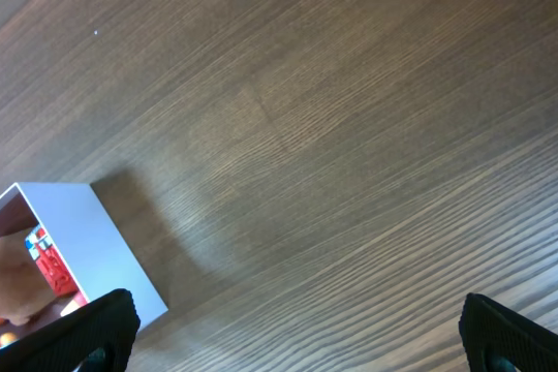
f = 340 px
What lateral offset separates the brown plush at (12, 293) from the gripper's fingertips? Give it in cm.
Left by 30.8 centimetres.

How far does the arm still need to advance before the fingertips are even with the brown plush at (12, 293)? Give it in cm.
20.3 centimetres.

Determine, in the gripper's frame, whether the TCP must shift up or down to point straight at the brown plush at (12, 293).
Down.

